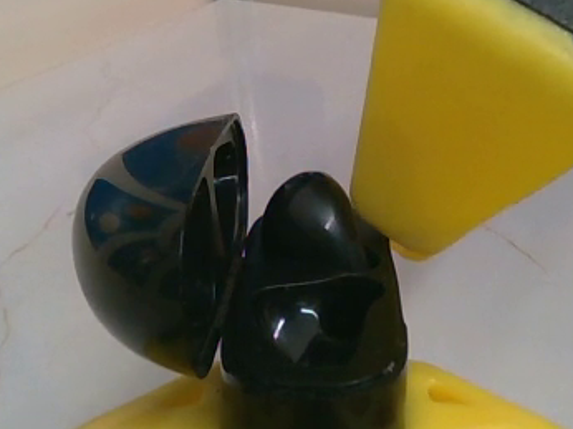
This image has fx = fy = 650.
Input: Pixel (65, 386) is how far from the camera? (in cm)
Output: 29.1 centimeters
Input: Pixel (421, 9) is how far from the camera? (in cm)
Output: 7.1 centimeters
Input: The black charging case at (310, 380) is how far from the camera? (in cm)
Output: 6.5 centimeters
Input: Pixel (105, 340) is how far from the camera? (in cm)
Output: 31.1 centimeters
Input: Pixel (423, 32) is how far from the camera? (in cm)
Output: 7.3 centimeters
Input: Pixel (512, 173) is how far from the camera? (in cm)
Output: 7.6 centimeters
